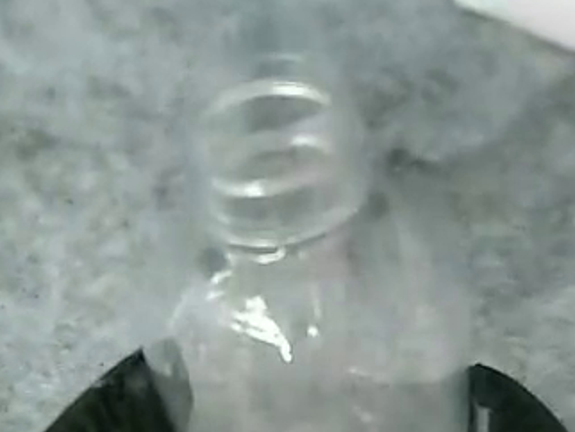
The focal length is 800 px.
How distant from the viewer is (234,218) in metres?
0.11

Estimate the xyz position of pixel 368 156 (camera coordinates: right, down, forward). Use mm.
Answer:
(12, -9, 118)

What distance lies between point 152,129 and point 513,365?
7.8cm

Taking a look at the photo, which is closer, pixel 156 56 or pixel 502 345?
pixel 156 56

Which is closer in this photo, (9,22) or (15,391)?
(9,22)

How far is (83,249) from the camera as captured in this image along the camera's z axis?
126 mm

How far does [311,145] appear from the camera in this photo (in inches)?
4.40

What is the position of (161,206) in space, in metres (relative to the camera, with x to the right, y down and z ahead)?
(-0.019, -0.001, 0.122)

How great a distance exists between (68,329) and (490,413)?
2.72 inches

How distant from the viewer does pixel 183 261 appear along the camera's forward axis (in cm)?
12.1

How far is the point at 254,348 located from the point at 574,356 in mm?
65

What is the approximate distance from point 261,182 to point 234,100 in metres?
0.01

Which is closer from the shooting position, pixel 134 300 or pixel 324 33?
pixel 324 33

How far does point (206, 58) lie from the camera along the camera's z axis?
0.11 meters

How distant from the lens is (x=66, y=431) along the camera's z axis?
0.11 m

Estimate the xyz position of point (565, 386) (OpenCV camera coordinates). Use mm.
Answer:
(52, 32, 148)

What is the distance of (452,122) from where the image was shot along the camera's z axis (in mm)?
118

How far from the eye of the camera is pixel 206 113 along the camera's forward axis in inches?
4.52

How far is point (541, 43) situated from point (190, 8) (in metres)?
0.05

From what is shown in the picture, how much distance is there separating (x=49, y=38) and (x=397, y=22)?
0.05 meters

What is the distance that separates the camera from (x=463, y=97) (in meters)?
0.12
